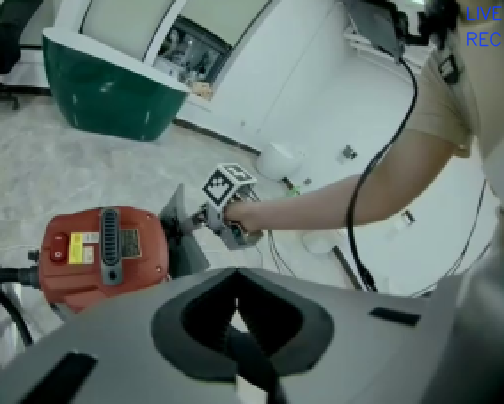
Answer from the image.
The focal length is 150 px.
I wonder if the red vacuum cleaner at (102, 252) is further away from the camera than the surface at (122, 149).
No
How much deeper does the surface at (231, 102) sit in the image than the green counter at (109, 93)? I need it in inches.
44.1
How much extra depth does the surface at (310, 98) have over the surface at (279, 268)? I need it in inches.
38.5
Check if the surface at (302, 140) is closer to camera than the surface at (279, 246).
No
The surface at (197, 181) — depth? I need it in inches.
45.7
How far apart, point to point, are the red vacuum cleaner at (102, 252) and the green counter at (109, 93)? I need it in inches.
42.8
